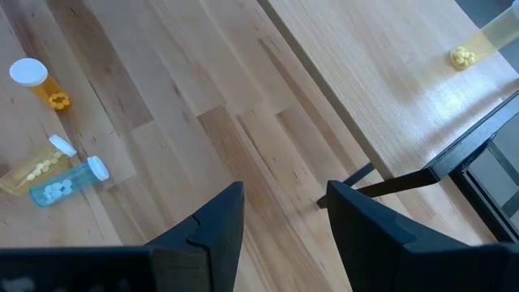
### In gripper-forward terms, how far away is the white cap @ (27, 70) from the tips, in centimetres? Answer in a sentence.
Counting only the direction the gripper points, the white cap @ (27, 70) is ahead of the jaw tips by 15.0 cm.

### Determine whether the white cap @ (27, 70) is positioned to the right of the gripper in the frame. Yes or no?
no

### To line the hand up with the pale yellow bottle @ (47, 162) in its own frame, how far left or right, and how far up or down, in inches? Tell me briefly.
Move 9.4 in to the left and 2.2 in down.

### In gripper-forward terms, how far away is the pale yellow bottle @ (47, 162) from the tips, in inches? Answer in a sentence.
The pale yellow bottle @ (47, 162) lies ahead of the gripper tips, along the gripper axis, by 6.0 in.

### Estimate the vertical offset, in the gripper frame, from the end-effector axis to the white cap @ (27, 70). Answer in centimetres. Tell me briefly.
You'd move 3.8 cm up.

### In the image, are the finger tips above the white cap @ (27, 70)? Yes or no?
No.

